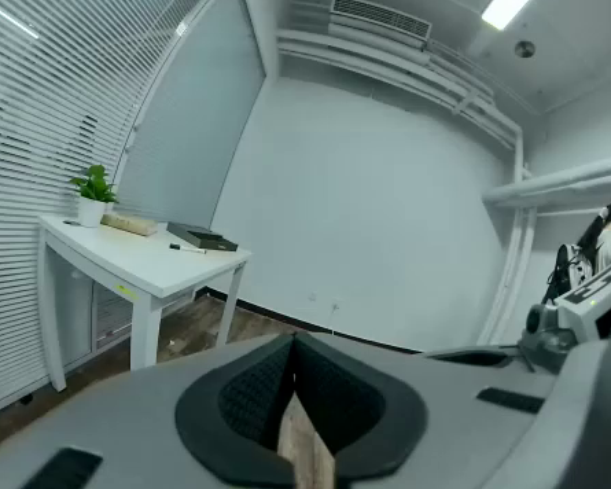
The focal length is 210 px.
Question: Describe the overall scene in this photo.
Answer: A wide, distorted view shows a room with pale walls, window blinds on the left and pipes running along the ceiling and the right side. A white table on the left has several items on it. Part of a grey device fills the foreground, with a dark gripper opening at the bottom center.

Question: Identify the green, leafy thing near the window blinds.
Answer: A potted plant

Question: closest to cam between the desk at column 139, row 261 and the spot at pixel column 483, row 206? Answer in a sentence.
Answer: The desk at column 139, row 261 is closer to the camera.

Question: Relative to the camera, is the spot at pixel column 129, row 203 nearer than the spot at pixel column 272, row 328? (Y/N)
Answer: Y

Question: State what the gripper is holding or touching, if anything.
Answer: The gripper does not appear to be holding anything.

